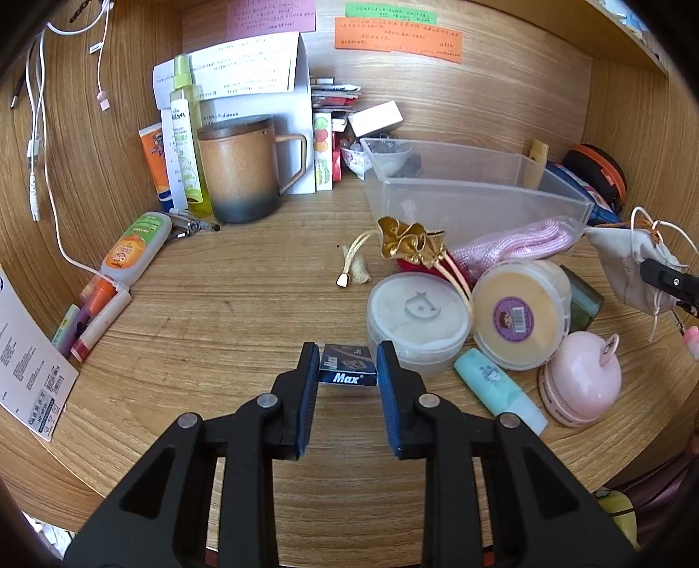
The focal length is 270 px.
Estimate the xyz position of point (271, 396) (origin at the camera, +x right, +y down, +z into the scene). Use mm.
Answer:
(-25, 37, 78)

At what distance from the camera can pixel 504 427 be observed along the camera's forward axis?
6.0cm

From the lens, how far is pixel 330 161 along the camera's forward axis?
0.329 metres

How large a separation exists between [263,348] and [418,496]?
0.424 ft

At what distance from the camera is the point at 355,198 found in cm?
33.8

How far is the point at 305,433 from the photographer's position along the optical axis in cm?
7.3

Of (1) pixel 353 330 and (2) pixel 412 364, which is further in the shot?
(1) pixel 353 330

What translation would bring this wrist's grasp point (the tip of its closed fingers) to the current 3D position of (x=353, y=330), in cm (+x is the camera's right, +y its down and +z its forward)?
(0.3, -0.2, 4.9)

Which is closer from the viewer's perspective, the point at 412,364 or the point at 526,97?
the point at 412,364

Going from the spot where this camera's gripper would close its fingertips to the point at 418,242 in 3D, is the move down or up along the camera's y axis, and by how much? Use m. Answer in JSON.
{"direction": "up", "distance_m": 0.058}

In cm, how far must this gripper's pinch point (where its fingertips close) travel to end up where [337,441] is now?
4.9

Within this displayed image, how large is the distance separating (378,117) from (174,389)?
38.4 centimetres

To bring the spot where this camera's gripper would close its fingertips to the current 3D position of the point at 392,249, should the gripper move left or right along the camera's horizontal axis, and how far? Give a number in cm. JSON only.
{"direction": "right", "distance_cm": 2.7}

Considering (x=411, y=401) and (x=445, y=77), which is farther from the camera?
(x=445, y=77)

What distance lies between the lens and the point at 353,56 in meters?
0.311

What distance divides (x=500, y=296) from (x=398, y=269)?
99 mm

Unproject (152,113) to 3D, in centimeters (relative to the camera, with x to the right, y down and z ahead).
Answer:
(-27.1, -23.3, 23.8)

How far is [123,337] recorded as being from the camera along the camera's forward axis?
0.526ft

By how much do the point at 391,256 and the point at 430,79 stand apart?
377mm

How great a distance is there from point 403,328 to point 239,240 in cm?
20.0

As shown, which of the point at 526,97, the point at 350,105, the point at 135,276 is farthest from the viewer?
the point at 526,97

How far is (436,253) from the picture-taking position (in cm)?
15.5

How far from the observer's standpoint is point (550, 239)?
16.4 cm

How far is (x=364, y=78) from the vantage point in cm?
33.9

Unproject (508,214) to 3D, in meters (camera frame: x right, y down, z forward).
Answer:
(0.151, -0.065, 0.216)

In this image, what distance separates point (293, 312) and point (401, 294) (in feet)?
0.260

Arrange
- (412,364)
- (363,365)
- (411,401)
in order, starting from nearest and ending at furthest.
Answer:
(411,401)
(363,365)
(412,364)
